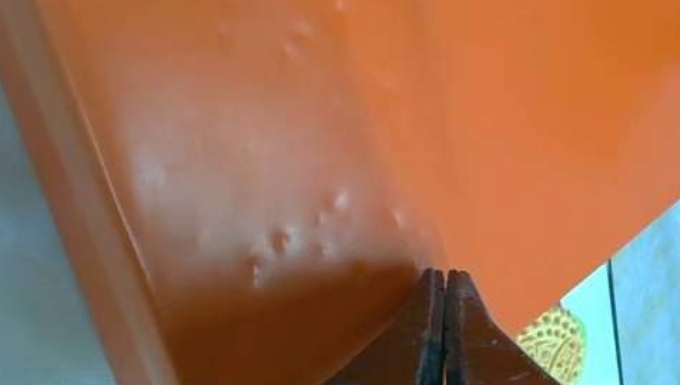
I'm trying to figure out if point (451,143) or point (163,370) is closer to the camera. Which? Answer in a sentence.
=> Between point (451,143) and point (163,370), the one more in the foreground is point (163,370).
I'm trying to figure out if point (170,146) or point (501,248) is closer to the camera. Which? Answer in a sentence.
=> Between point (170,146) and point (501,248), the one more in the foreground is point (170,146).
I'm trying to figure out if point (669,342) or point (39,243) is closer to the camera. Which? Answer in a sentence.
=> Between point (669,342) and point (39,243), the one more in the foreground is point (39,243).
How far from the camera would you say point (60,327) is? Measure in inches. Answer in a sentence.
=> In camera coordinates, point (60,327) has a depth of 6.4 in.
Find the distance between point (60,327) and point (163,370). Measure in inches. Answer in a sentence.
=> distance from point (60,327) to point (163,370) is roughly 2.4 in
